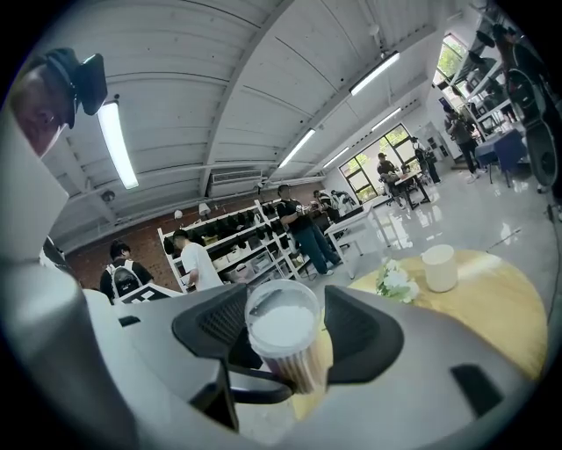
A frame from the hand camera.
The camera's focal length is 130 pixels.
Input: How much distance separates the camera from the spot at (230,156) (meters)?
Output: 2.443
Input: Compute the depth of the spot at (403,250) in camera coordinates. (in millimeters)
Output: 1490
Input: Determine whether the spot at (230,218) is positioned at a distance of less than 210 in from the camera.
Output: Yes.
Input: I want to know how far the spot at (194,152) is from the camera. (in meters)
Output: 1.837
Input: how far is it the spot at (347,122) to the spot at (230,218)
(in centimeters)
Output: 396.9
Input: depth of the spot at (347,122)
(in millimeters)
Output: 3062
